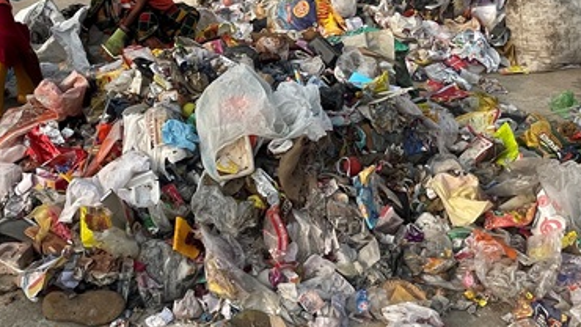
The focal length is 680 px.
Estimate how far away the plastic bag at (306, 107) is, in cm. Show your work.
Edges: (293, 80), (293, 139)
True size ~ 28.5 cm
Size in the image = 139 - 80 = 59 px
Depth = focal length * true size / size in the image = 680 * 28.5 / 59 = 328.5 cm
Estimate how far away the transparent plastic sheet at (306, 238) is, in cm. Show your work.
Edges: (294, 210), (309, 256)
True size ~ 22.5 cm
Size in the image = sqrt((309 - 294)**2 + (256 - 210)**2) = 48 px
Depth = focal length * true size / size in the image = 680 * 22.5 / 48 = 318.8 cm
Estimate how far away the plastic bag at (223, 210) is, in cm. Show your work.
Edges: (194, 192), (254, 226)
True size ~ 30.8 cm
Size in the image = sqrt((254 - 194)**2 + (226 - 192)**2) = 69 px
Depth = focal length * true size / size in the image = 680 * 30.8 / 69 = 303.5 cm
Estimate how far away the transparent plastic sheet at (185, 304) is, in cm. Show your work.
Edges: (188, 290), (188, 320)
True size ~ 12.5 cm
Size in the image = 320 - 290 = 30 px
Depth = focal length * true size / size in the image = 680 * 12.5 / 30 = 283.3 cm
